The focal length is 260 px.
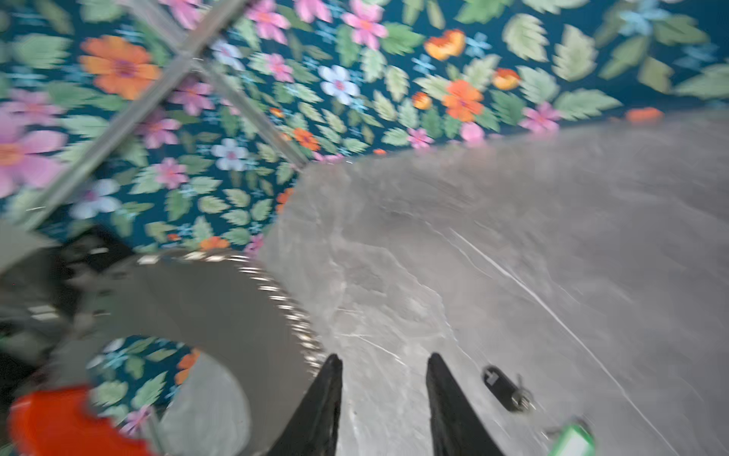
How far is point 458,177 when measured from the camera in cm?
48.7

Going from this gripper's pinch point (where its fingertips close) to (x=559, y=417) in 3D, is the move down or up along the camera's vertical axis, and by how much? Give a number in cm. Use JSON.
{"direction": "down", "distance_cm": 13.7}

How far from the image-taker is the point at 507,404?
0.923 ft

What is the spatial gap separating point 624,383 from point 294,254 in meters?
0.60

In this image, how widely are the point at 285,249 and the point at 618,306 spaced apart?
641 millimetres

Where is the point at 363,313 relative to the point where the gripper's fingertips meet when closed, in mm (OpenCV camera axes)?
(-31, 102, 349)

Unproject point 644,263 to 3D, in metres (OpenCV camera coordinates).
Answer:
(0.292, 0.046, 0.284)

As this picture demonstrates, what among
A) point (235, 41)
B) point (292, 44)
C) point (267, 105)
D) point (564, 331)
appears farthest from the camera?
point (267, 105)

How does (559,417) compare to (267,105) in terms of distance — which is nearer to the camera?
(559,417)

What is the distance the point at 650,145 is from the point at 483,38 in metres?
0.27

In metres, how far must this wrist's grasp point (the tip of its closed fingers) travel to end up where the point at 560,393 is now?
0.28

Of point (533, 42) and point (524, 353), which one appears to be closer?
point (524, 353)

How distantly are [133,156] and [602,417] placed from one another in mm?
912

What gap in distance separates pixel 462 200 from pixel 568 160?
0.537 feet

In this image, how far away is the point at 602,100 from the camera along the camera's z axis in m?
0.39

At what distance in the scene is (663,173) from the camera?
318 millimetres

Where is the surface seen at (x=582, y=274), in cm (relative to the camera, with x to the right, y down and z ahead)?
(24.1, 6.2, 30.9)

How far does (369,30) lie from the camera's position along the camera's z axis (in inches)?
17.54

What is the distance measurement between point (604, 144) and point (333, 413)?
47.7cm

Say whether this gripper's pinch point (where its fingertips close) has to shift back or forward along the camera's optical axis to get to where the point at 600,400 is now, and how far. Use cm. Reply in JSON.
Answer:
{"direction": "forward", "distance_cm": 15.5}

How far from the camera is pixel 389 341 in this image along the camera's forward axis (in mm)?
393

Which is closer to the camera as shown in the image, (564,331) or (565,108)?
(564,331)

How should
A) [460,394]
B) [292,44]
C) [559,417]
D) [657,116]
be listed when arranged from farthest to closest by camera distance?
[292,44], [657,116], [559,417], [460,394]

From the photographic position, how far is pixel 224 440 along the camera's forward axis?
461mm

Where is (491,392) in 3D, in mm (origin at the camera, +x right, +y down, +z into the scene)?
(126, 188, 297)

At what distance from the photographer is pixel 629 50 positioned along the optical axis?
0.33 meters

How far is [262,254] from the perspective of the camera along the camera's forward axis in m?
0.72
